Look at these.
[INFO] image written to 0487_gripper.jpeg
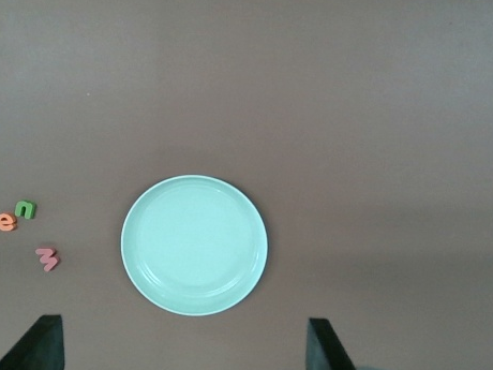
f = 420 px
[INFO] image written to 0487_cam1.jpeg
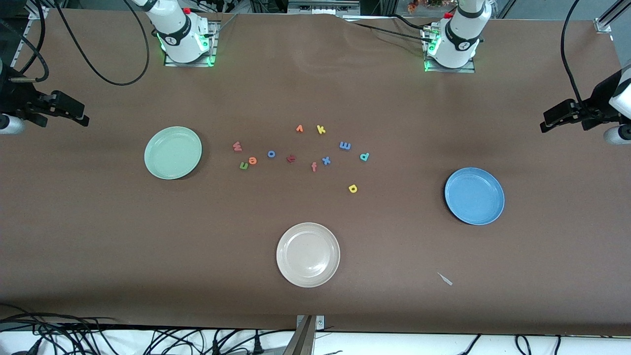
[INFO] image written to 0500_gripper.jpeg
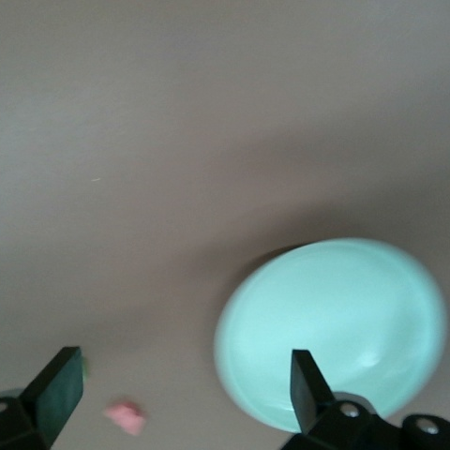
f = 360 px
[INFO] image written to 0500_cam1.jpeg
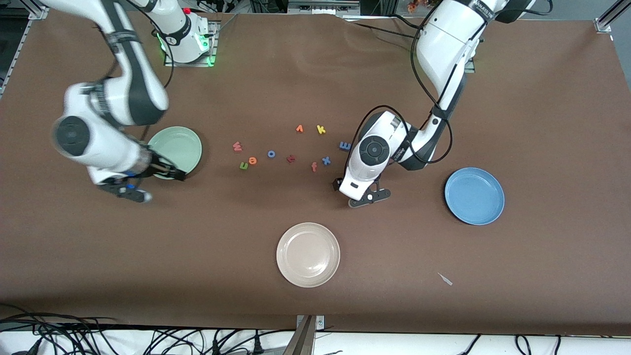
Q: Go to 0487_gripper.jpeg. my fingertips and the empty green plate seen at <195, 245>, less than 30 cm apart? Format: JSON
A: {"result": false}
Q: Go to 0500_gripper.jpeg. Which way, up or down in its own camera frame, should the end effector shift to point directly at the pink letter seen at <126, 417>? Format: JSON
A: {"result": "down"}
